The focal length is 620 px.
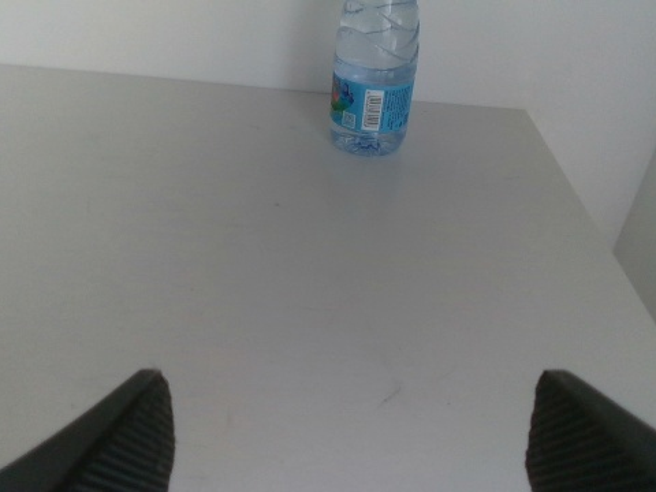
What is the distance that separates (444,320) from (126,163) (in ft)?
0.905

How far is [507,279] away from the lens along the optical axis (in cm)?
40.6

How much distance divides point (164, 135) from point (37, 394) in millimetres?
281

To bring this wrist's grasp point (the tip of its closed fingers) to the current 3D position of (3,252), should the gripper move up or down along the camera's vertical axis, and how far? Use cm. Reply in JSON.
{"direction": "up", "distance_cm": 2.8}

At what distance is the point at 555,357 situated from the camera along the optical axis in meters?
0.350

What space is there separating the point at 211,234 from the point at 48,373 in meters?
0.143

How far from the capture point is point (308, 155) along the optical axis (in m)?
0.523

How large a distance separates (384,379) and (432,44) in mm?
392

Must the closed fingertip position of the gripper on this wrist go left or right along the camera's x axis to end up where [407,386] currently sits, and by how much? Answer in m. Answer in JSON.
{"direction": "right", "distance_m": 0.036}

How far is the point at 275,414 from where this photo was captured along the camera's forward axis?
299 mm

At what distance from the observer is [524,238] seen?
0.449 m

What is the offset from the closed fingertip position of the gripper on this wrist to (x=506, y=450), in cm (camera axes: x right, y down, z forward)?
(7.9, 6.5, 17.5)

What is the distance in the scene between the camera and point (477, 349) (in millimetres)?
350

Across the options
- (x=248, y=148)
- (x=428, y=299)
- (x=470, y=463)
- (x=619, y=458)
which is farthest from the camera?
(x=248, y=148)

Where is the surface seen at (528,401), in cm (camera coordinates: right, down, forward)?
(10.3, 8.0, 32.1)

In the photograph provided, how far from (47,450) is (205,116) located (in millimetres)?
507

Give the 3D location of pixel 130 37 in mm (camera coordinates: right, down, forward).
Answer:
(-192, -203, 602)

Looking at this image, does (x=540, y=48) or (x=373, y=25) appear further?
(x=540, y=48)

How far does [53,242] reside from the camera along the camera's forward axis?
0.392 m

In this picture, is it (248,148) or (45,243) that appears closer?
(45,243)

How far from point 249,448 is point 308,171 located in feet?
0.878

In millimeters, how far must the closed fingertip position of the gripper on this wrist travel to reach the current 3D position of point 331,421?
188

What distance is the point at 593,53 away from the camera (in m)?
0.610

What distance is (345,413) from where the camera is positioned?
0.995 ft

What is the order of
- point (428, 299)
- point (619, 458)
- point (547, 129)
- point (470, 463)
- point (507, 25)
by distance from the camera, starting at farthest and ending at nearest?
point (547, 129), point (507, 25), point (428, 299), point (470, 463), point (619, 458)

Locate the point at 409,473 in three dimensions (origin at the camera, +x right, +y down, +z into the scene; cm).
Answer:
(3.6, 10.2, 27.9)

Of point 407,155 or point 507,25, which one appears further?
point 507,25
